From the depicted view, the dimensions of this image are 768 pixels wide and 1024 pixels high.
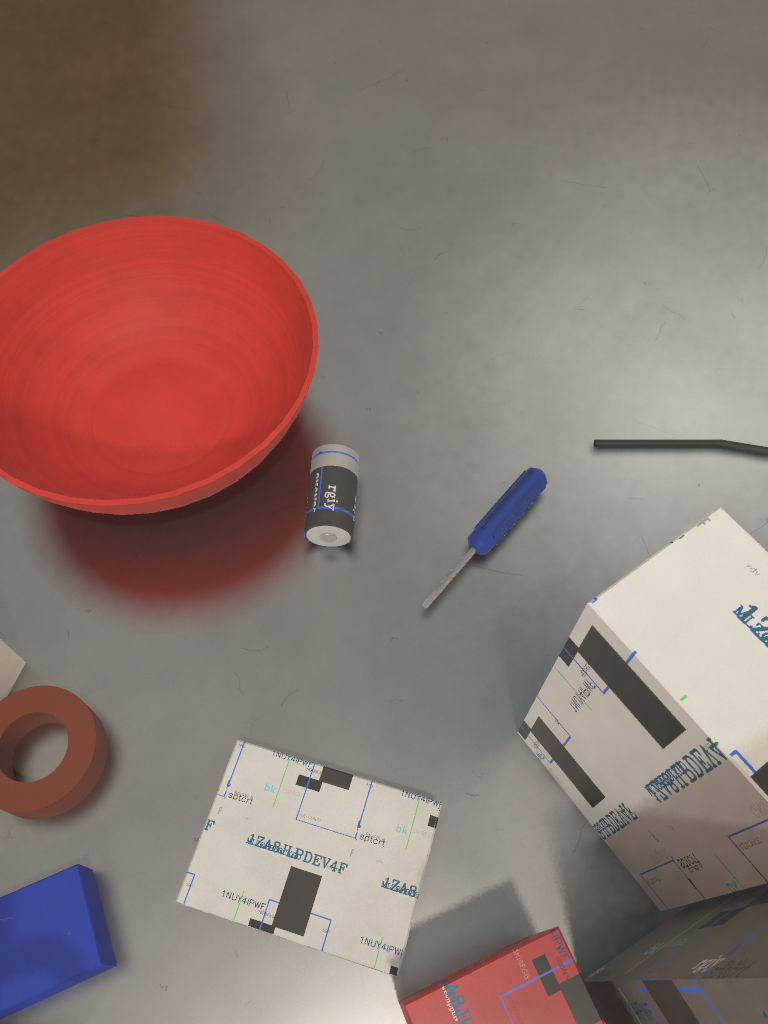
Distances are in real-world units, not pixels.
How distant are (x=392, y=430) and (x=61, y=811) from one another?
0.26 metres

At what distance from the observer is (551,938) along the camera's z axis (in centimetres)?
29.6

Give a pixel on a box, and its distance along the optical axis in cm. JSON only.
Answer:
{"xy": [313, 856], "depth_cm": 35.9}

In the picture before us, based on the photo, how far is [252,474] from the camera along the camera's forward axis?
0.48 m

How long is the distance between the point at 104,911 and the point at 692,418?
1.320 feet

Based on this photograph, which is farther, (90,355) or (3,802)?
(90,355)

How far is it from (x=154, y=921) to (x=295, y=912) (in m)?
0.07

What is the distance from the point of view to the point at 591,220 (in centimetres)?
58.2

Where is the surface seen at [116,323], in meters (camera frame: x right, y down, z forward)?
(-0.161, -0.113, 0.512)

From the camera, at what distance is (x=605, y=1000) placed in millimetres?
334

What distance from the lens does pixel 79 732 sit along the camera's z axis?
392mm

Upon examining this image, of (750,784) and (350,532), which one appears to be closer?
(750,784)

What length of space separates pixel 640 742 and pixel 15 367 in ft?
1.25

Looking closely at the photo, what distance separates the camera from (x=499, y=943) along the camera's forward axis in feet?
1.21

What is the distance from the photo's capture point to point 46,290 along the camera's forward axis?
488 millimetres

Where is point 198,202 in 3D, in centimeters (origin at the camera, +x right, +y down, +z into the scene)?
(-12.8, -21.4, 58.9)

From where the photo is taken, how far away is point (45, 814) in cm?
38.6

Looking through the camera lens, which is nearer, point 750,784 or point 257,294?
point 750,784
